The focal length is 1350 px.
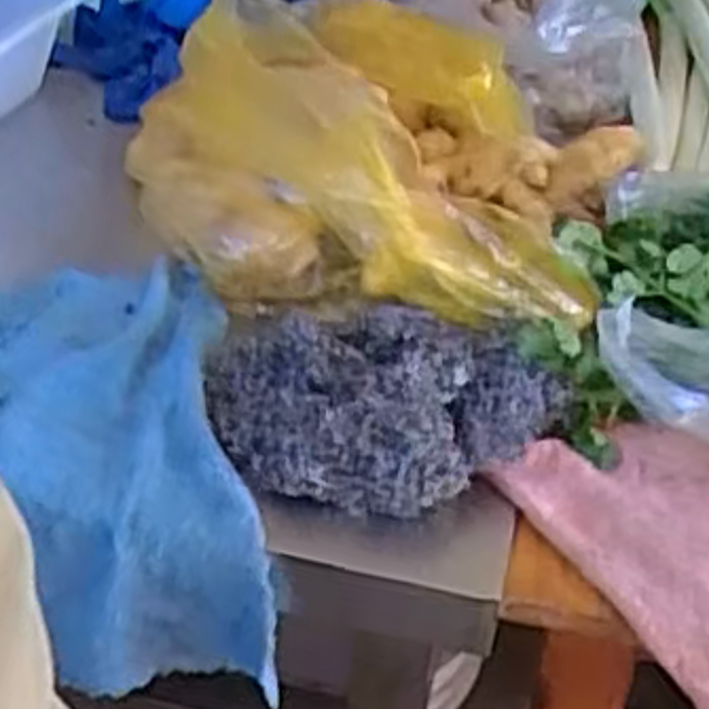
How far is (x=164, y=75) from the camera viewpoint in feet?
3.016

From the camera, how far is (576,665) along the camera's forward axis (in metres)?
0.653

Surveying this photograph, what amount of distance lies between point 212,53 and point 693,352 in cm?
35.8

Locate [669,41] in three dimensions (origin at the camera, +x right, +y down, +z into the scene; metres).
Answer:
(0.269, -0.267, 1.130)

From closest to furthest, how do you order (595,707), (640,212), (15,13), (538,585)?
(538,585) → (595,707) → (640,212) → (15,13)

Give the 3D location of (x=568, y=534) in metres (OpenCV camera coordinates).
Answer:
(0.099, 0.083, 0.625)

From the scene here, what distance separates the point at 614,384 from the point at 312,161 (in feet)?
0.646

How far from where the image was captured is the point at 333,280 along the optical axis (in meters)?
0.735

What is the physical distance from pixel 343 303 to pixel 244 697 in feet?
0.705

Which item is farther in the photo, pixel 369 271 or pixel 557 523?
pixel 369 271

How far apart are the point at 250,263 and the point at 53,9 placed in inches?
13.05

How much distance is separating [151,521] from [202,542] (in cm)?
2.5

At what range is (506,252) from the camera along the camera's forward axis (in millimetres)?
695

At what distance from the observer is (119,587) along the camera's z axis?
636mm

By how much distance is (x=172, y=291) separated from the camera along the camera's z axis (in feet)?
2.493

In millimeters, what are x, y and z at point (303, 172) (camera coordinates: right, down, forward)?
(-27, -98, 718)

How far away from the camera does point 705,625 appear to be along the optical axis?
23.36 inches

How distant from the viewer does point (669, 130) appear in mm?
938

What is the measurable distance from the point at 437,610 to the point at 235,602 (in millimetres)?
92

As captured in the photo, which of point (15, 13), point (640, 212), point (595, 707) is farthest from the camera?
point (15, 13)

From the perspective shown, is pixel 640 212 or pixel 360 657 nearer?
pixel 360 657

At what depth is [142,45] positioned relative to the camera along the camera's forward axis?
0.963 meters
